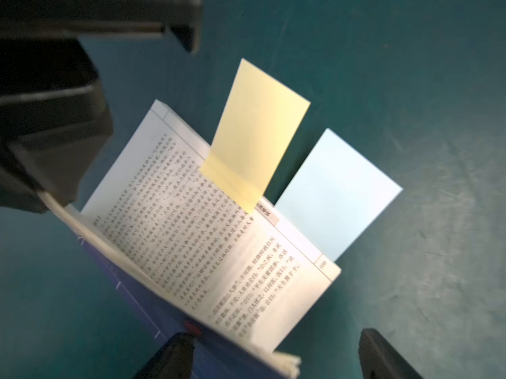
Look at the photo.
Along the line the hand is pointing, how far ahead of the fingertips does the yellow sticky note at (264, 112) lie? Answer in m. That'd be 0.11 m.
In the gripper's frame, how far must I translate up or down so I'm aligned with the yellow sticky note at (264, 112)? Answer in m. Move 0.06 m up.
